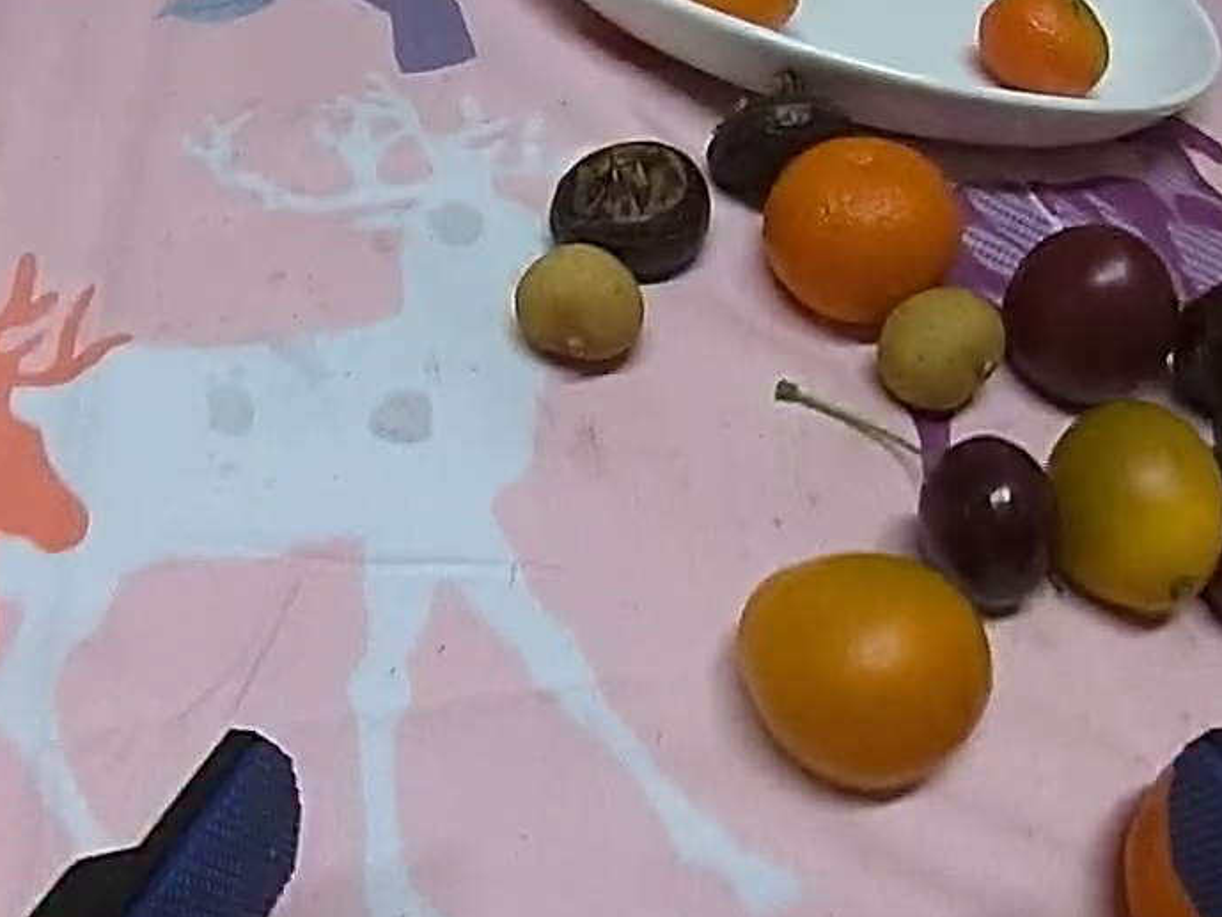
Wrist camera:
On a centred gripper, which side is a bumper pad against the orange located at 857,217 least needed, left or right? left
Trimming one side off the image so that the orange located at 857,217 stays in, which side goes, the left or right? left
